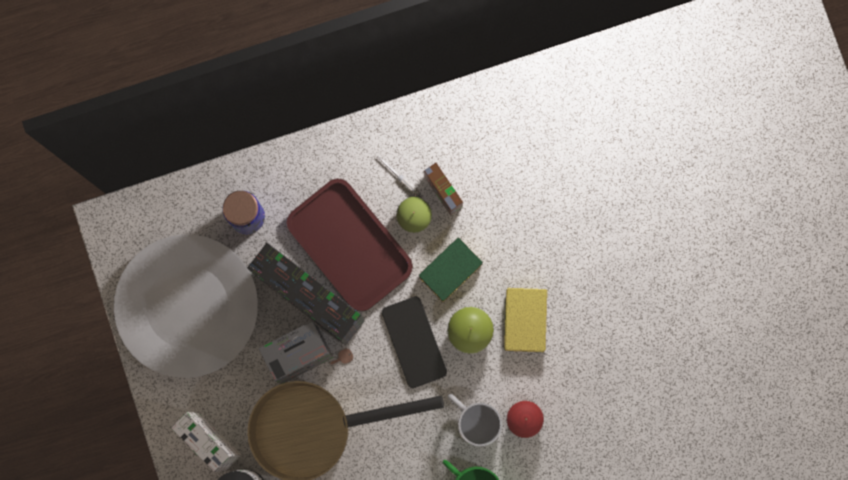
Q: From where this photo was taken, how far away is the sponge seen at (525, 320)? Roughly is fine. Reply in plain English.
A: It's roughly 3.1 meters from the lens.
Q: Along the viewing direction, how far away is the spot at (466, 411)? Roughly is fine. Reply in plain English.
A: 3.1 meters from the camera.
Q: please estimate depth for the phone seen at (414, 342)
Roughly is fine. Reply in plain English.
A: Around 3.1 meters.
